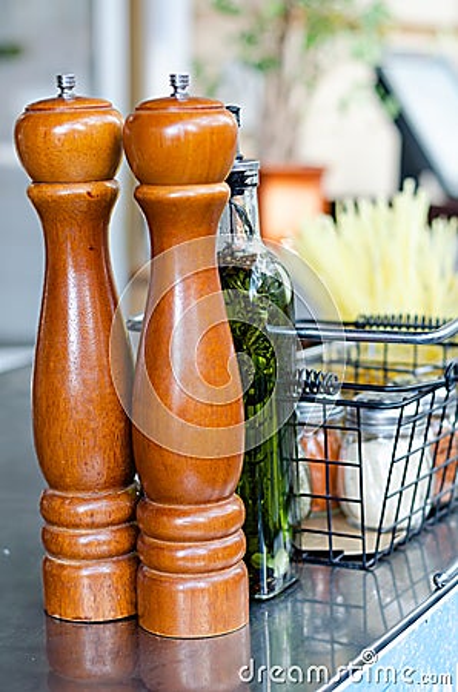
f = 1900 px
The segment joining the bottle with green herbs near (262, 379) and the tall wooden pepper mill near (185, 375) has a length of 3.0 inches.
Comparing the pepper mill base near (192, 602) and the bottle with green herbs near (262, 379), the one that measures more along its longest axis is the bottle with green herbs.
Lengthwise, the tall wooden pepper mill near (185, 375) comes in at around 11.6 inches.
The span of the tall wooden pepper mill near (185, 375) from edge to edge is 2.0 inches.
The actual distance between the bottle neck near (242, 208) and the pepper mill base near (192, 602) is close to 8.9 inches.
